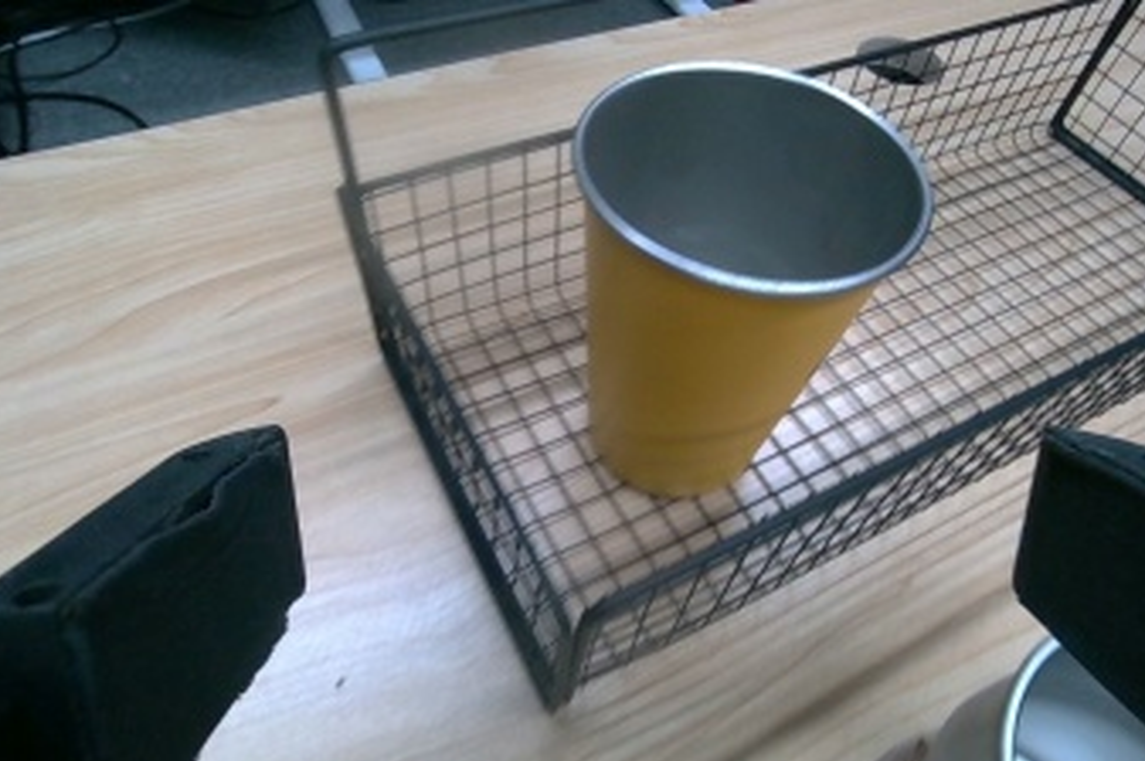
Ignore everything else; how wide is the orange metal cup? Tell me briefly.
Roughly 7.0 cm.
Quick one: depth of the orange metal cup? Tell me briefly.
I'd say 15.0 cm.
Please, the length of the orange metal cup? Tell me briefly.
Roughly 10.0 cm at its longest.
